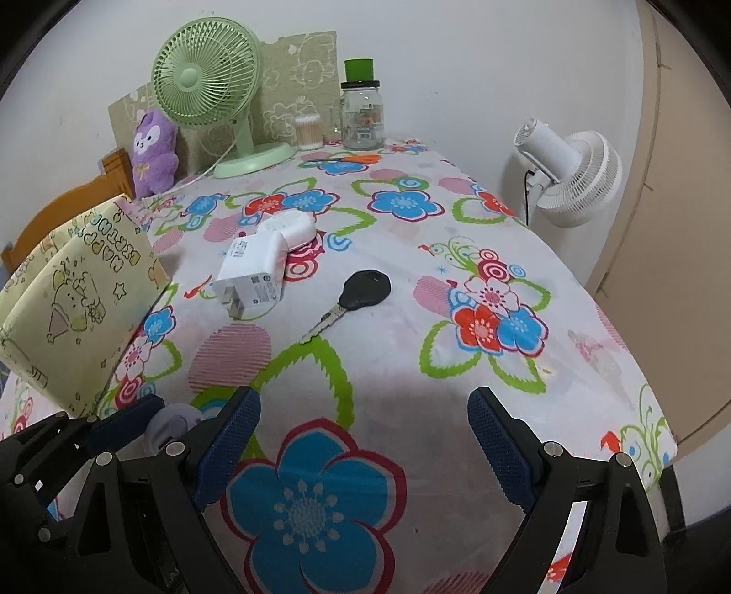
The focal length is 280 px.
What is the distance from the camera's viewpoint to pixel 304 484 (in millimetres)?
108

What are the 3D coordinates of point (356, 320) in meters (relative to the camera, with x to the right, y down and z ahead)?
(-0.004, 0.005, 0.176)

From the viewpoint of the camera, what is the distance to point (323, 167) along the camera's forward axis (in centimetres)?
40.3

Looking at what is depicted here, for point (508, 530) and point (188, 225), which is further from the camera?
point (188, 225)

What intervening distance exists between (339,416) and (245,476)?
5.7 cm

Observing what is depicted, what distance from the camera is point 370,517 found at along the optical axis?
96mm

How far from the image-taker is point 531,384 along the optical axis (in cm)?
13.4

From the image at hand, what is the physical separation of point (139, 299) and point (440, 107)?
0.705 meters

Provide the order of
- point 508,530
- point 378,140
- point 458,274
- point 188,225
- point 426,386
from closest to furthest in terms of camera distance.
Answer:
1. point 508,530
2. point 426,386
3. point 458,274
4. point 188,225
5. point 378,140

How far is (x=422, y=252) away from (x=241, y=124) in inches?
18.18

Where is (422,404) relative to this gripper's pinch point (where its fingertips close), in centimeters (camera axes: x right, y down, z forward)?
(2.9, 0.9, 0.5)

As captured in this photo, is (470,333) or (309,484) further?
(470,333)

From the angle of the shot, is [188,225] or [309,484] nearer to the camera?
[309,484]

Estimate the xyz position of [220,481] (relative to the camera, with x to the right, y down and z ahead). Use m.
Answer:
(-0.046, 0.055, 0.070)

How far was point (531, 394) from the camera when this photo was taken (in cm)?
13.0

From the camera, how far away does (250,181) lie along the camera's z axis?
395 millimetres

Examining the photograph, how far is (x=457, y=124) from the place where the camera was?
0.562 metres

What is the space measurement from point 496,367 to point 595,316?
111 millimetres

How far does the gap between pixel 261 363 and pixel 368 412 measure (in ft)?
0.226

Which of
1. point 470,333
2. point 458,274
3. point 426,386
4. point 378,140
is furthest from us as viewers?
point 378,140

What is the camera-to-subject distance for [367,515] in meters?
0.097

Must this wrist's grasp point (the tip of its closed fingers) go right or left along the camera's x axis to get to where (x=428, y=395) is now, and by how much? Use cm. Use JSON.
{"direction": "right", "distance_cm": 3.2}

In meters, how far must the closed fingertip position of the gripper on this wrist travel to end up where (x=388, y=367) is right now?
0.026

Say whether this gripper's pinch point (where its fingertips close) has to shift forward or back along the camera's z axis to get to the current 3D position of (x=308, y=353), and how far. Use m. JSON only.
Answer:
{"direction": "forward", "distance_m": 0.031}

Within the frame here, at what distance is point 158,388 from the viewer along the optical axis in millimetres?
143

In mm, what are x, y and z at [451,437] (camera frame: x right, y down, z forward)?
(42, 59, 120)

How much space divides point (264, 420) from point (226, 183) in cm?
43.7
